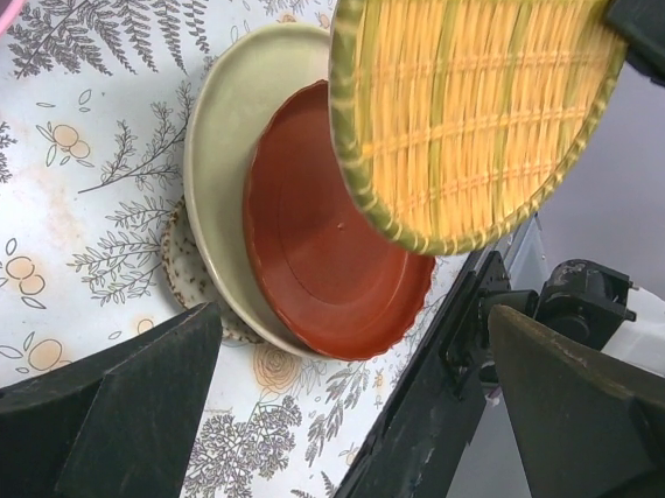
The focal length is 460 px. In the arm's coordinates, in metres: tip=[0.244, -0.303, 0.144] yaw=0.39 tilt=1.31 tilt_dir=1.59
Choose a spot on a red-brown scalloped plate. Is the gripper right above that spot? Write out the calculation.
Red-brown scalloped plate: pixel (348, 290)
Where the gripper would land: (149, 331)
Offset right in the picture ≈ 0.117 m
Offset up in the picture ≈ 0.033 m
Picture right, in the arm's axes = (cos(yaw), sin(yaw)) = (cos(0.39), sin(0.39)) = (0.925, 0.380)
Picture up, in the arm's axes = (-sin(yaw), cos(yaw)) = (-0.380, 0.925)
Move = offset right × picture right + offset up × picture up = 0.117 × (0.925, 0.380) + 0.033 × (-0.380, 0.925) = (0.096, 0.075) m
Target = tip + move = (0.244, -0.303) + (0.096, 0.075) = (0.340, -0.228) m
Distance to move = √(0.096² + 0.075²) = 0.122 m
Lined up (within 0.02 m)? 0.122 ≥ 0.02, so no
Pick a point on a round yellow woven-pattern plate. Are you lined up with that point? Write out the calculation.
Round yellow woven-pattern plate: pixel (473, 83)
Where the gripper would land: (149, 331)
Offset right in the picture ≈ 0.053 m
Offset up in the picture ≈ 0.105 m
Picture right, in the arm's axes = (cos(yaw), sin(yaw)) = (cos(0.39), sin(0.39)) = (0.925, 0.380)
Picture up, in the arm's axes = (-sin(yaw), cos(yaw)) = (-0.380, 0.925)
Move = offset right × picture right + offset up × picture up = 0.053 × (0.925, 0.380) + 0.105 × (-0.380, 0.925) = (0.009, 0.117) m
Target = tip + move = (0.244, -0.303) + (0.009, 0.117) = (0.253, -0.186) m
Distance to move = √(0.009² + 0.117²) = 0.117 m
Lined up (within 0.02 m)? 0.117 ≥ 0.02, so no
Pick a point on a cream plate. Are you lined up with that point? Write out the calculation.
Cream plate: pixel (278, 60)
Where the gripper would land: (149, 331)
Offset right in the picture ≈ 0.040 m
Offset up in the picture ≈ 0.160 m
Picture right, in the arm's axes = (cos(yaw), sin(yaw)) = (cos(0.39), sin(0.39)) = (0.925, 0.380)
Picture up, in the arm's axes = (-sin(yaw), cos(yaw)) = (-0.380, 0.925)
Move = offset right × picture right + offset up × picture up = 0.040 × (0.925, 0.380) + 0.160 × (-0.380, 0.925) = (-0.024, 0.163) m
Target = tip + move = (0.244, -0.303) + (-0.024, 0.163) = (0.220, -0.140) m
Distance to move = √((-0.024)² + 0.163²) = 0.165 m
Lined up (within 0.02 m)? 0.165 ≥ 0.02, so no
